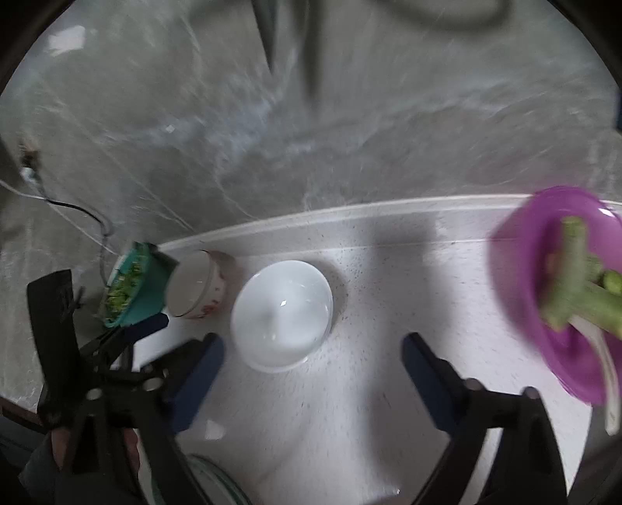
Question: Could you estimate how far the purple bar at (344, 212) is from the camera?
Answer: No purple bar in this image.

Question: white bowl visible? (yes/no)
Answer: Yes.

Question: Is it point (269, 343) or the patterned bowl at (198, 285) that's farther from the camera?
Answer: The patterned bowl at (198, 285).

